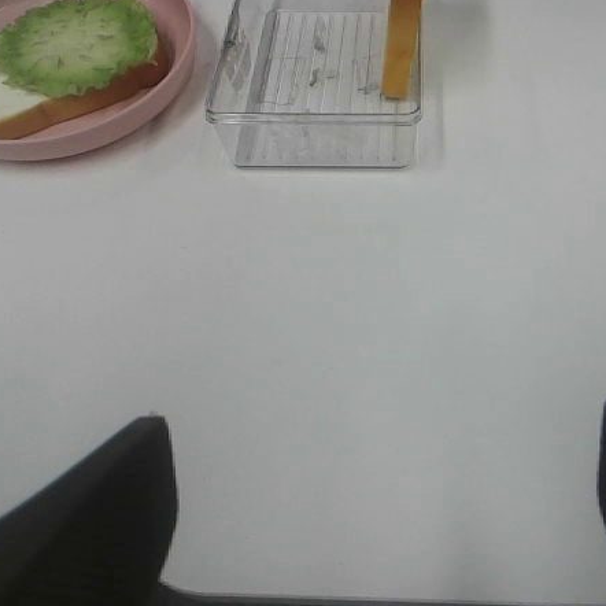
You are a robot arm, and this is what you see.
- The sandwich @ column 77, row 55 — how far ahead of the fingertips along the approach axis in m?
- 0.397 m
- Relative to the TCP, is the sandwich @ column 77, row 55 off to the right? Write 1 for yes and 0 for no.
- 0
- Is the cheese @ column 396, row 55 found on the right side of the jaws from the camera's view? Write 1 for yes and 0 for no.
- 1
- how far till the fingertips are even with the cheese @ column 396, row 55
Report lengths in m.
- 0.371 m
